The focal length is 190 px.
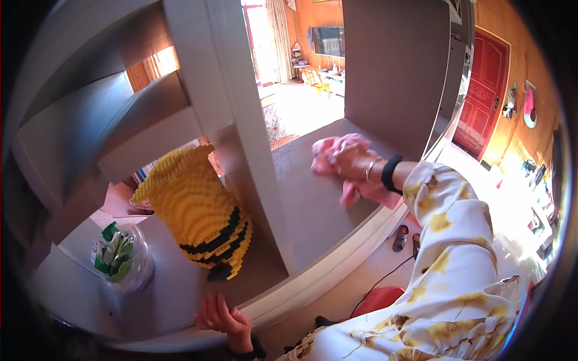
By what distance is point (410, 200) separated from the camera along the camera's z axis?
0.271 m

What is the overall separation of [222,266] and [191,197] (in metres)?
0.126

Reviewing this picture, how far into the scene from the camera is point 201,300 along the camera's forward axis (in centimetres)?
26.8

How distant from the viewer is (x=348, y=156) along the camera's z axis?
16.37 inches

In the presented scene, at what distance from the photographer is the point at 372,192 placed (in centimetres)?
39.9

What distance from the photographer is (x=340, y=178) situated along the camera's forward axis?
457 millimetres

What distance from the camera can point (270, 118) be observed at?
6.998ft

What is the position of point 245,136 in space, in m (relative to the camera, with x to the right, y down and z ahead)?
(-0.022, -0.020, 0.101)

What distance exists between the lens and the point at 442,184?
203 millimetres

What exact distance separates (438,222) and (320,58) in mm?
4635

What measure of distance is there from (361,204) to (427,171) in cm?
18.2

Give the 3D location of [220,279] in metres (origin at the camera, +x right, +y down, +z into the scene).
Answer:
(-0.107, 0.181, 0.259)

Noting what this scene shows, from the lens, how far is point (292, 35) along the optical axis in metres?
3.960

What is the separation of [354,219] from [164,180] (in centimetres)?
36.5

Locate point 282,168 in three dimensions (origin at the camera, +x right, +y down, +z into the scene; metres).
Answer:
(-0.005, -0.011, 0.522)

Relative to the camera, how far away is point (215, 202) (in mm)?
265
